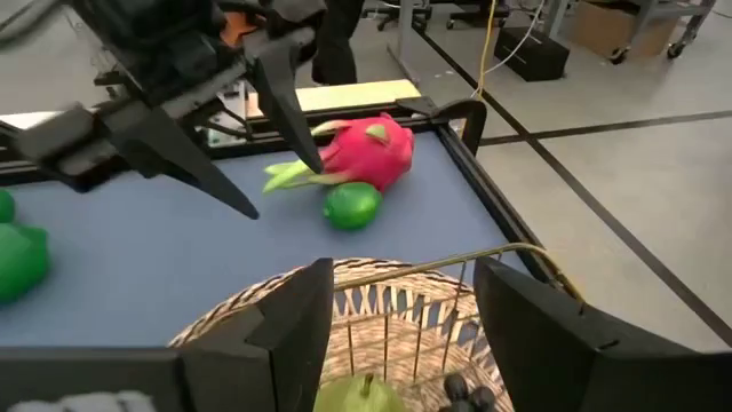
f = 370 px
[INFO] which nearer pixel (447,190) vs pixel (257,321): Pixel (257,321).
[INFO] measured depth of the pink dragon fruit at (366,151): 41.9 cm.
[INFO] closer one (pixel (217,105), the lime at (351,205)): Pixel (217,105).
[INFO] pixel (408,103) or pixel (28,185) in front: Pixel (28,185).
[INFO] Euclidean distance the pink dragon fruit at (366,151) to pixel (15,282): 34.9 cm.
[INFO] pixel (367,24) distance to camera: 358.4 cm.
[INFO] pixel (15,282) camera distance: 32.3 cm.
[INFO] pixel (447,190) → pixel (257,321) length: 43.3 cm.
